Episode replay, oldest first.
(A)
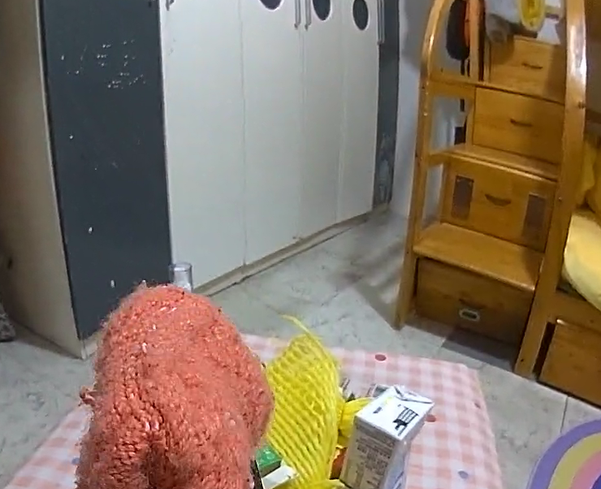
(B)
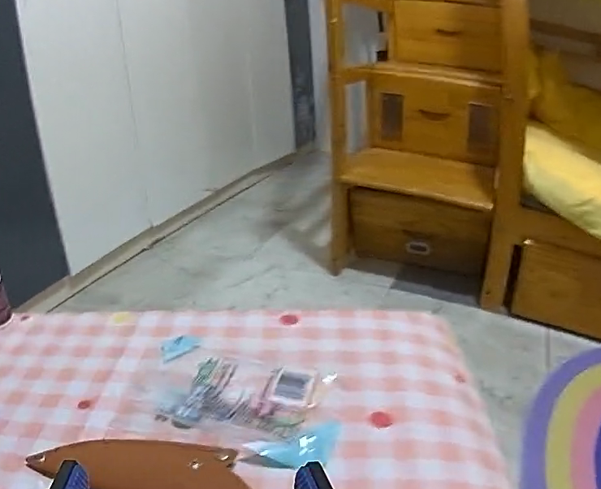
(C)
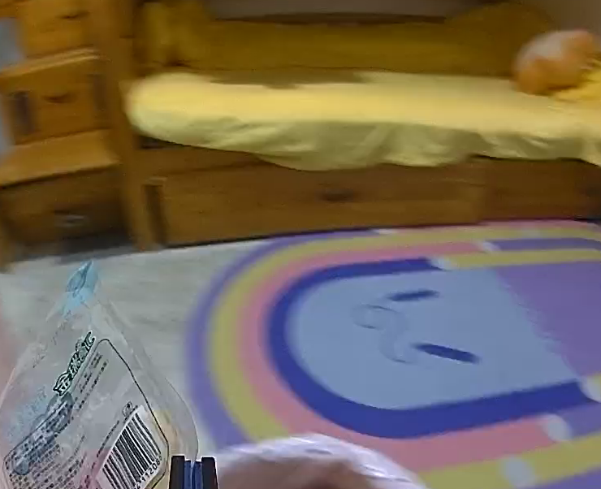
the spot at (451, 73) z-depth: 6.8 ft
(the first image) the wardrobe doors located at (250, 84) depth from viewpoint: 5.6 ft
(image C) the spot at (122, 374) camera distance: 0.5 ft
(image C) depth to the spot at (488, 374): 2.9 ft
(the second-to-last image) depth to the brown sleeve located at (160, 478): 0.7 ft
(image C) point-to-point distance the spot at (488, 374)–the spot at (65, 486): 2.9 ft
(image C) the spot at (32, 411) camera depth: 0.6 ft
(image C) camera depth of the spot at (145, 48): 5.9 ft
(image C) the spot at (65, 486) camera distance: 0.5 ft
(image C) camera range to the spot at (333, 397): 2.8 ft
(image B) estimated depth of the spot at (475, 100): 4.7 ft
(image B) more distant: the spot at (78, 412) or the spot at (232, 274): the spot at (232, 274)
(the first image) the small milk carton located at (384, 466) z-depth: 1.1 ft
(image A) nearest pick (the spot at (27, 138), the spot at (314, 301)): the spot at (27, 138)
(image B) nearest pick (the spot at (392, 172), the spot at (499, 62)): the spot at (392, 172)
